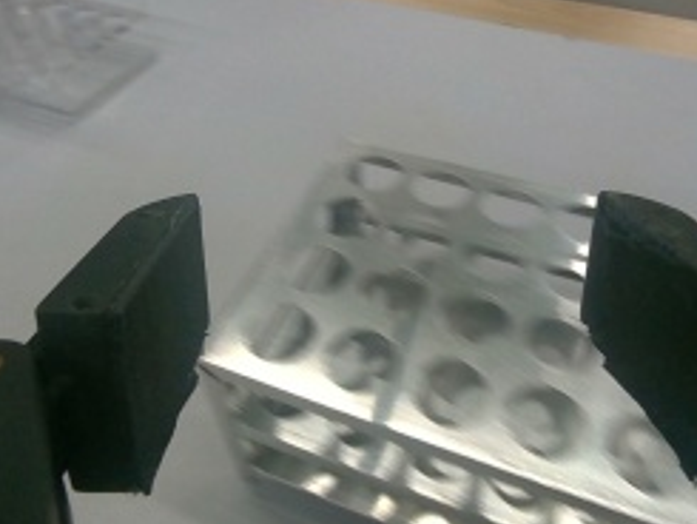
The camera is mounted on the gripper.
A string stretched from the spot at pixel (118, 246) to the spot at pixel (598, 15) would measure 19.1 in.
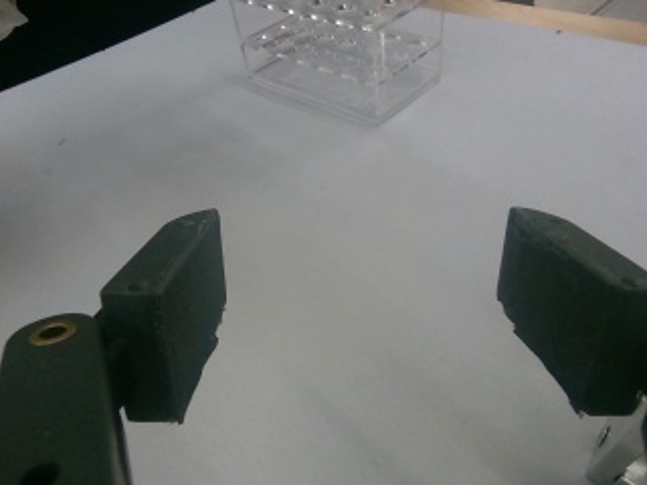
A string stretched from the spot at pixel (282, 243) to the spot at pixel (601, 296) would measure 7.6 in.
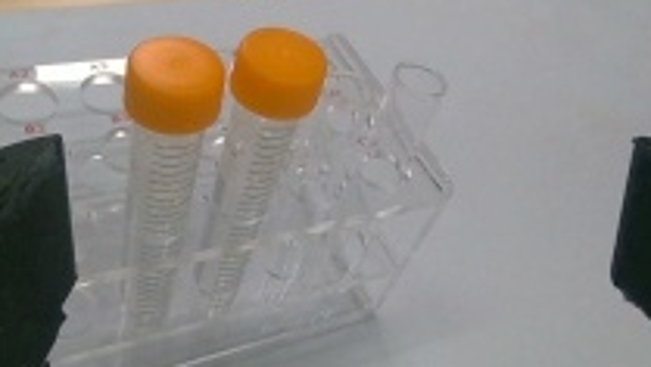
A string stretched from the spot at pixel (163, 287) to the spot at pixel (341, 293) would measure 3.0 in.
